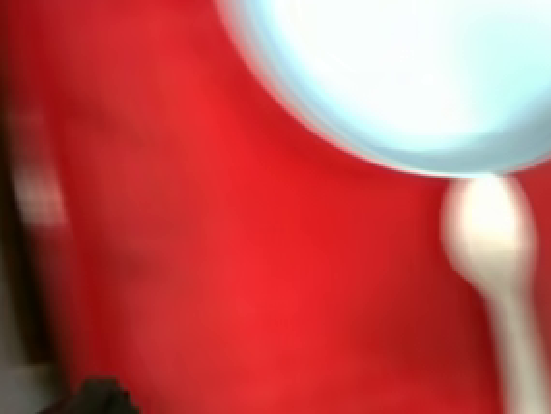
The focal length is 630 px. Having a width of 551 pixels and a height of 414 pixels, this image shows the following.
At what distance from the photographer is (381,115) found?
251 millimetres

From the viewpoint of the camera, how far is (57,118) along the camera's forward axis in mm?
244

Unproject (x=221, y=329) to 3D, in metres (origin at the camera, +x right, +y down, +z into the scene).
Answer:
(-0.020, 0.049, 0.260)

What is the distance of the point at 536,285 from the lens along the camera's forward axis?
0.270 meters

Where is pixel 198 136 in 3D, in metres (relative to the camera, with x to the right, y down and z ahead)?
(-0.029, -0.028, 0.252)

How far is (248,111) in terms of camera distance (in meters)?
0.253

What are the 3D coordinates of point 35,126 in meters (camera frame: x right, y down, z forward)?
(-0.082, -0.028, 0.235)

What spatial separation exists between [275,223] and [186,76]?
0.220 ft

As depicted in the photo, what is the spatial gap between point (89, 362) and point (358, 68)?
15.1 cm

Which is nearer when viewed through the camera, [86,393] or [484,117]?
[86,393]

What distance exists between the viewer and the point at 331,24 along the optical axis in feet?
0.814

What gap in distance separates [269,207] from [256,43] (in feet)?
0.212

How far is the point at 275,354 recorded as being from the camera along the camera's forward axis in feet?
0.861

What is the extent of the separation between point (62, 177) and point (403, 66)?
138 mm

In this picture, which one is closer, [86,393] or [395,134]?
[86,393]

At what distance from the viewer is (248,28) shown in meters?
0.234

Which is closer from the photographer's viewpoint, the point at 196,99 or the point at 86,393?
the point at 86,393

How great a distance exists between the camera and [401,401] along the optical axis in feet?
0.884

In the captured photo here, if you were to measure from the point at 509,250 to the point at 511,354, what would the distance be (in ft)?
0.152

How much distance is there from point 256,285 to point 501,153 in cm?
11.4

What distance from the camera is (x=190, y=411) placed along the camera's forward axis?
0.261 metres
